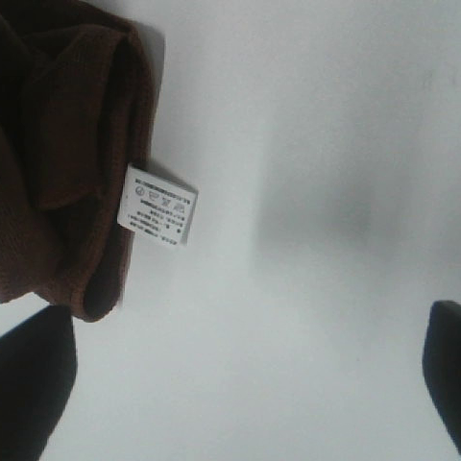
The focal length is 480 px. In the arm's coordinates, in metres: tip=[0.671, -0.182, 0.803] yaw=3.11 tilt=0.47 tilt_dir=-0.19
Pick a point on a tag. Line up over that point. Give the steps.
Tag: pixel (158, 205)
Spot straight below the gripper: (315, 262)
Offset right in the image ≈ -0.063 m
Offset up in the image ≈ 0.013 m
Image right, in the arm's axes = (cos(yaw), sin(yaw)) = (cos(3.11), sin(3.11)) = (-1.000, 0.032)
Image up, in the arm's axes = (-sin(yaw), cos(yaw)) = (-0.032, -1.000)
Move = offset right × image right + offset up × image up = -0.063 × (-1.000, 0.032) + 0.013 × (-0.032, -1.000) = (0.063, -0.015) m
New position = tip + move = (0.671, -0.182) + (0.063, -0.015) = (0.734, -0.197) m
Length of the move = √(0.063² + (-0.015)²) = 0.065 m
Lined up to begin with (within 0.02 m)? 0.065 ≥ 0.02, so no
